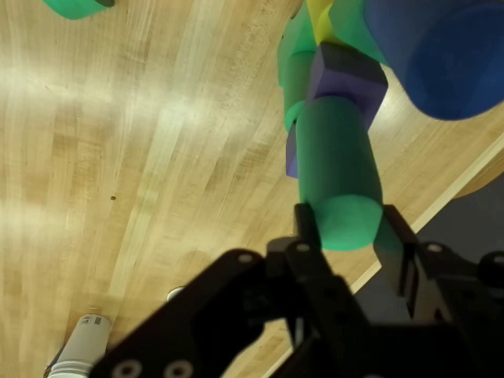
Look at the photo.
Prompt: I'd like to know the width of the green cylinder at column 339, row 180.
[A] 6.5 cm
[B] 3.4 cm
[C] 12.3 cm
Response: [B] 3.4 cm

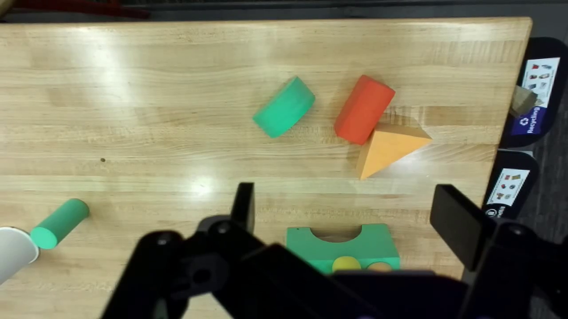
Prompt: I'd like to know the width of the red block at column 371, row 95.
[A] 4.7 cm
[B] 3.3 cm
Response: [A] 4.7 cm

